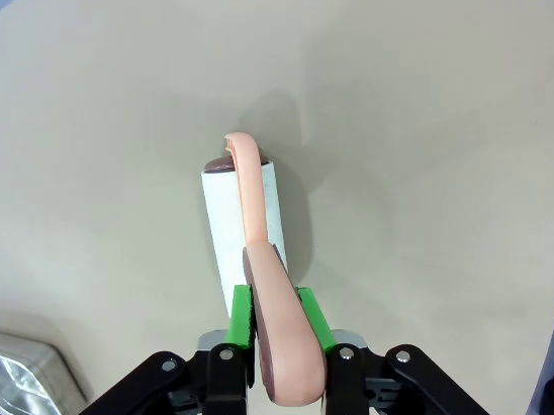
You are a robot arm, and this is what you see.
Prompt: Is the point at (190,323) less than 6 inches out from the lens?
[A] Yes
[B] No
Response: B

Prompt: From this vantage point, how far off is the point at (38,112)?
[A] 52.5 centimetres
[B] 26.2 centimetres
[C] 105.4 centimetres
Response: B

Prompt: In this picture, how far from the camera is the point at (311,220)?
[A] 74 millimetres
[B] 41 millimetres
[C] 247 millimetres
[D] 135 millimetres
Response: C

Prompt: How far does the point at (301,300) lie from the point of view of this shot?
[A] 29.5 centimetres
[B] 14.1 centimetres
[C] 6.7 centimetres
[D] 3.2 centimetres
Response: B

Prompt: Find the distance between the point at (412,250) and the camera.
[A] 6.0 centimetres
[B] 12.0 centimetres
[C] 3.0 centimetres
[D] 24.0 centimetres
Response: D

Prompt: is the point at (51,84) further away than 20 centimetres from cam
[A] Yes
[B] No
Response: A

